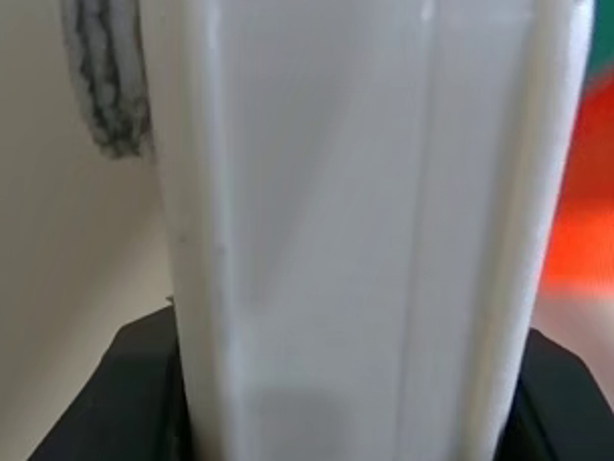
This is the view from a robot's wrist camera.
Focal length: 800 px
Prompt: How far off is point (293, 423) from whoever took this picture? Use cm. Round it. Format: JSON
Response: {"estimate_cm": 6}

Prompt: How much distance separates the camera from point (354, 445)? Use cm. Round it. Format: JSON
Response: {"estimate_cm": 7}

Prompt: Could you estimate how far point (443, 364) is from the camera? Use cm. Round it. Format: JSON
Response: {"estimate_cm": 6}

